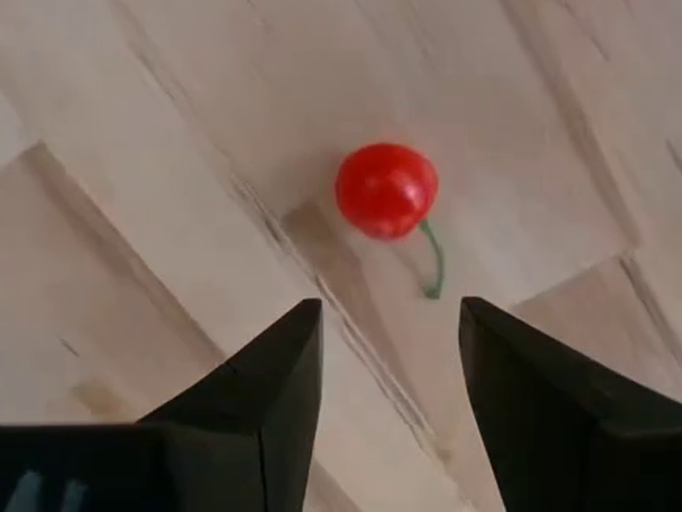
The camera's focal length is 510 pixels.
Question: So how far away from us is the red ball in this picture in cm? No need to be exact. Answer in JSON.
Answer: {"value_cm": 12}

Question: So how far away from us is the stem in this picture in cm? No need to be exact. Answer in JSON.
Answer: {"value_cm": 16}

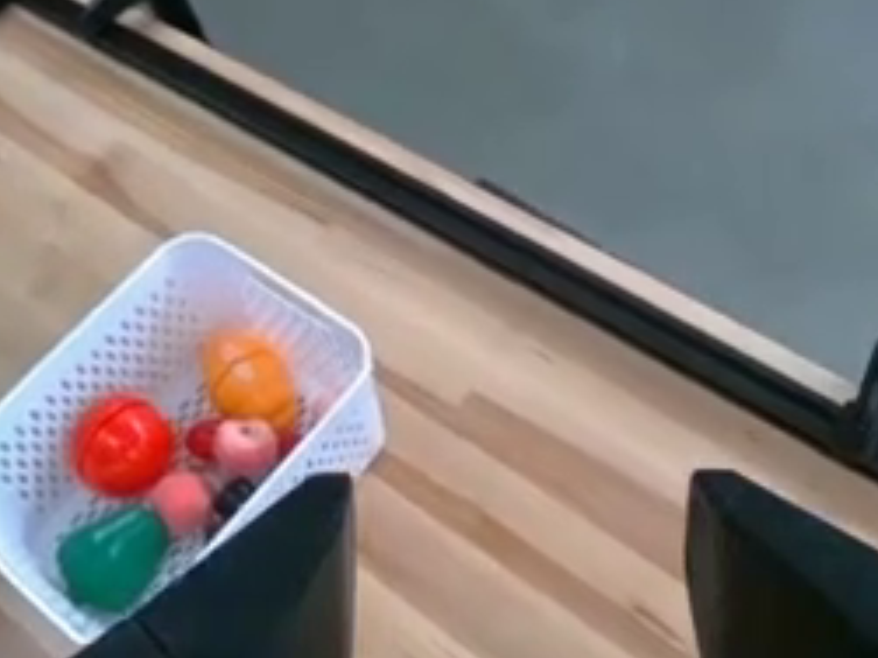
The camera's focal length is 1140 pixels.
Question: So how far away from us is the red tomato-like ball near 120,442 in this picture in cm? No need to be exact. Answer in JSON.
Answer: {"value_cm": 60}

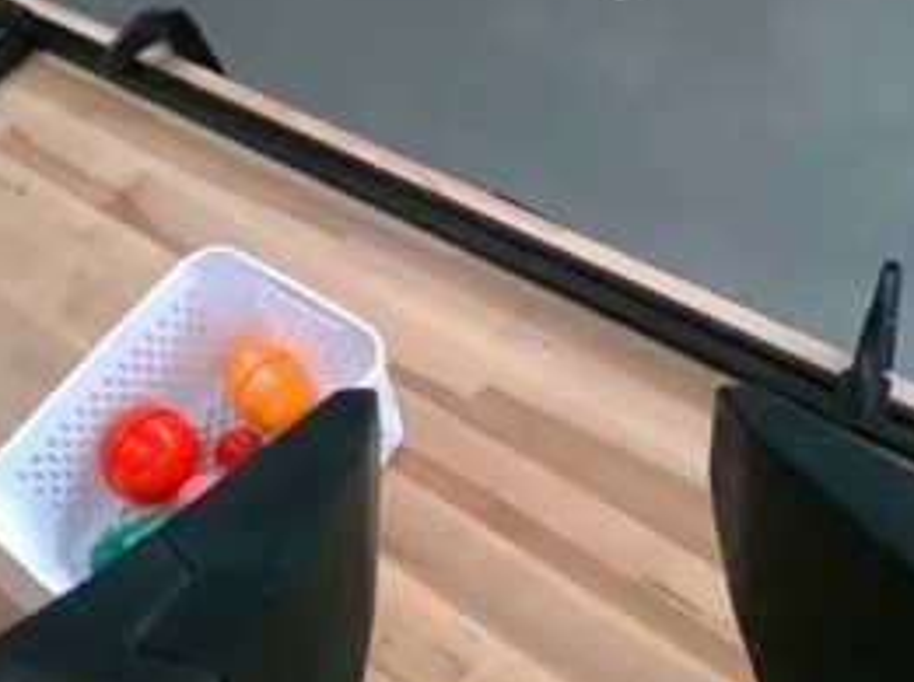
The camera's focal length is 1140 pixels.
Question: So how far away from us is the red tomato near 155,452 in this picture in cm? No need to be exact. Answer in JSON.
Answer: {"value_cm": 62}

